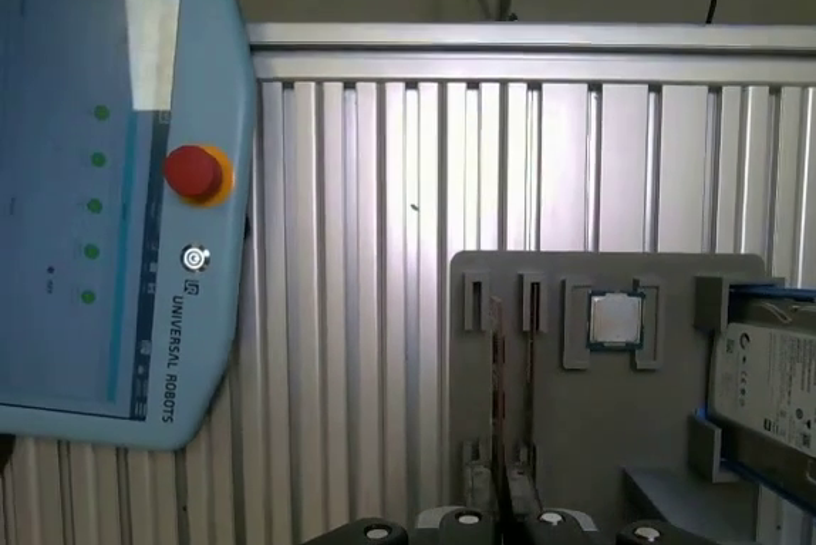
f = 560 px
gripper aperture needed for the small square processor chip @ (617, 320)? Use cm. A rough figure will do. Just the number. 3
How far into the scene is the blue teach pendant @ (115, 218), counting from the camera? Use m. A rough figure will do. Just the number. 0.34
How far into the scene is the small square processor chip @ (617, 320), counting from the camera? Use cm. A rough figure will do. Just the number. 35
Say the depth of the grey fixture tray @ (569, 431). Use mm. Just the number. 371
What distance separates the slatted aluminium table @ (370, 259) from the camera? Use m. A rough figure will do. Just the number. 0.37
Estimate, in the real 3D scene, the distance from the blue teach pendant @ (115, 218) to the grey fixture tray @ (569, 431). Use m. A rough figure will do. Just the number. 0.31
